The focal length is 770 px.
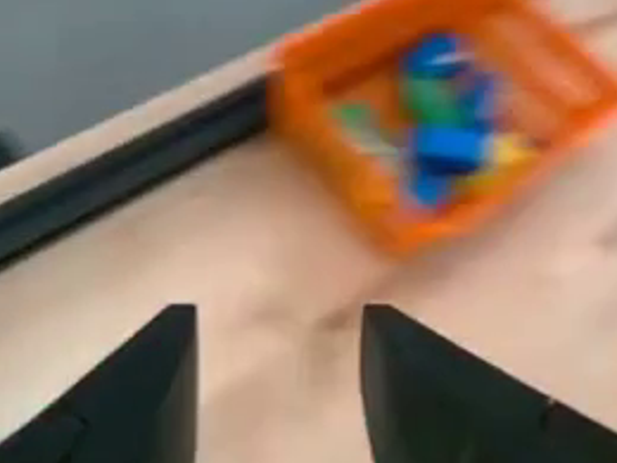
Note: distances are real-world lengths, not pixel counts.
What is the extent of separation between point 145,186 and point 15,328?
3.52 inches

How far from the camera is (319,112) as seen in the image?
34.1 centimetres

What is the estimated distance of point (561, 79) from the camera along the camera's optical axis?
416mm

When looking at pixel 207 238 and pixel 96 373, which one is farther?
pixel 207 238

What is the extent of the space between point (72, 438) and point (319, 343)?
28.2 cm

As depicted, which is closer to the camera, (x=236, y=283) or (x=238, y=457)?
(x=238, y=457)

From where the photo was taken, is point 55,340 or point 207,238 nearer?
point 55,340

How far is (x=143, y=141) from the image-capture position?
0.353m

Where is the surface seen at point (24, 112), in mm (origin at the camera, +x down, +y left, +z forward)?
(-217, 521, 1351)

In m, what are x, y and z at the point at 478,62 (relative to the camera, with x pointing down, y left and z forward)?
(-0.094, -0.093, 0.440)

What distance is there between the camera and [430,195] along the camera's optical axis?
37.3 cm

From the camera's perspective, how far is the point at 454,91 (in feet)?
1.394

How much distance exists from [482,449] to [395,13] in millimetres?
351

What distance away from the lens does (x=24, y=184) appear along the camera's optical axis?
32.8 cm

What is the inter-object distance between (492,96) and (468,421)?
0.371m

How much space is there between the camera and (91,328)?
31.8cm

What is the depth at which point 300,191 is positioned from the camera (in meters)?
0.381

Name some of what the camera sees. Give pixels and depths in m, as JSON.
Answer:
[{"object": "orange bin", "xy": [459, 100], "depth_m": 0.419}]
